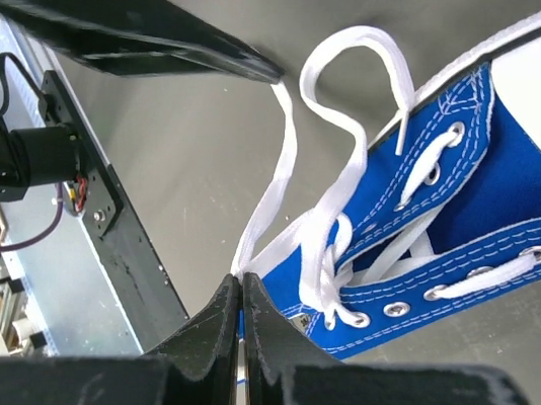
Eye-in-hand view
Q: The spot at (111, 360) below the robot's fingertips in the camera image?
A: yes
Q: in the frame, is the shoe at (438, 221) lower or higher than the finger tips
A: higher
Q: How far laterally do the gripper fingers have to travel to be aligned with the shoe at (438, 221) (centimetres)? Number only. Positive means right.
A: 7.8
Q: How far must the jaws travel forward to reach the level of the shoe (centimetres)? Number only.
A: 2.3
